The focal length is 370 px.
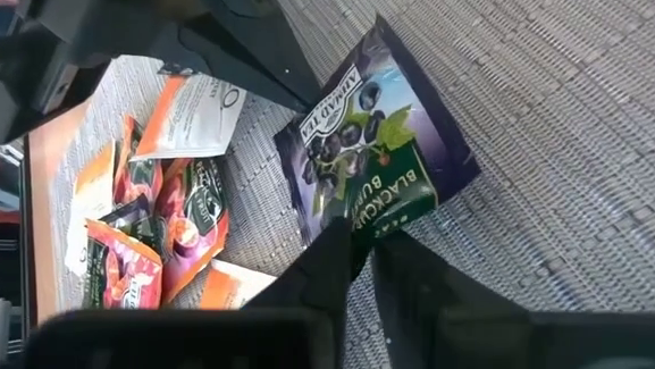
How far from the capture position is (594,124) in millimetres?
83

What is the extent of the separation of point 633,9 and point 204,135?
0.515 ft

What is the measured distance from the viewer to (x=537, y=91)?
9.2 centimetres

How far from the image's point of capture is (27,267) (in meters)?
0.336

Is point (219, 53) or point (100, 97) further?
point (100, 97)

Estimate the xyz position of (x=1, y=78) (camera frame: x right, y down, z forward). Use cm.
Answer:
(-11.6, -3.8, 13.0)

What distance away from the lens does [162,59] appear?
13.4 centimetres

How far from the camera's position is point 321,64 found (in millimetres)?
146

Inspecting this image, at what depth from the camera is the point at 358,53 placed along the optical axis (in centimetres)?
13.2

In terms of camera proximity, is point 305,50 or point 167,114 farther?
point 167,114

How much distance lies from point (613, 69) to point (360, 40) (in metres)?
0.078

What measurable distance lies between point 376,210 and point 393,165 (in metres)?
0.015

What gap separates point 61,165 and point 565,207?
379 mm

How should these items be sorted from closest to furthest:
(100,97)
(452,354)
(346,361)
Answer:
1. (452,354)
2. (346,361)
3. (100,97)

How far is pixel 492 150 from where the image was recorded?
9.7 cm

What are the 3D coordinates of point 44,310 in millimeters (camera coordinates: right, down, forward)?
(-228, 102, 297)

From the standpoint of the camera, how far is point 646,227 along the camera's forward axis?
0.243ft

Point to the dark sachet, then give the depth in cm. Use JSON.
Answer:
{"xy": [376, 160], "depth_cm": 11.6}
